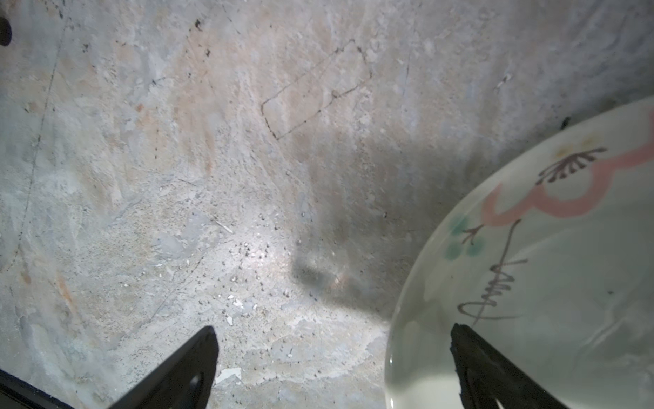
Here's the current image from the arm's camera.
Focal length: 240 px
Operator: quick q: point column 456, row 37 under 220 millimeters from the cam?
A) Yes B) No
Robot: A) Yes
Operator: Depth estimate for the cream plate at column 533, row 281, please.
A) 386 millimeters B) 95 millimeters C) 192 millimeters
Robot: B) 95 millimeters
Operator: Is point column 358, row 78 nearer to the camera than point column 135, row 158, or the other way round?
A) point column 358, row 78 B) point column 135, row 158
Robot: A) point column 358, row 78
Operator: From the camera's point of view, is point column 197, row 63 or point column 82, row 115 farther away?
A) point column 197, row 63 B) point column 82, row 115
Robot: B) point column 82, row 115
